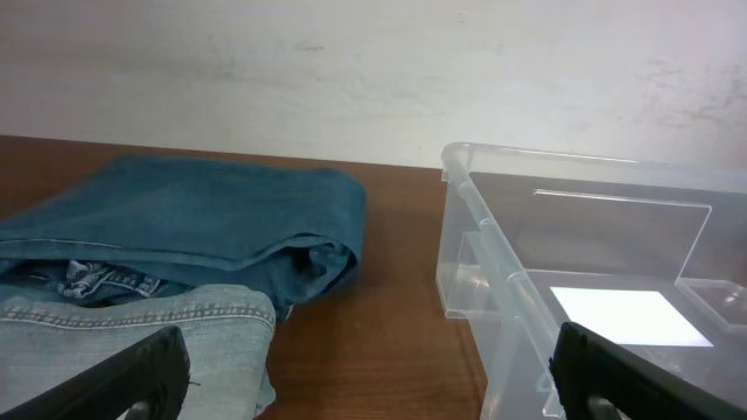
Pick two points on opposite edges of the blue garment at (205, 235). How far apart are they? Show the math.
True span ≈ 29.1 cm
Opposite edges: (9, 220), (361, 248)
Apparent span = √((361 - 9)² + (248 - 220)²) = 353 px
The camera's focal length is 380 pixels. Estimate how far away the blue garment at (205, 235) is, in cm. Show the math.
Depth = focal length · true span / apparent span = 380 · 29.1 / 353 = 31.3 cm
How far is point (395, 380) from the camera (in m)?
0.280
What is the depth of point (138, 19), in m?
0.516
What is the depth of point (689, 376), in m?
0.312
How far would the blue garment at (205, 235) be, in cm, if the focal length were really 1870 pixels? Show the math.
Depth = focal length · true span / apparent span = 1870 · 29.1 / 353 = 154.2 cm
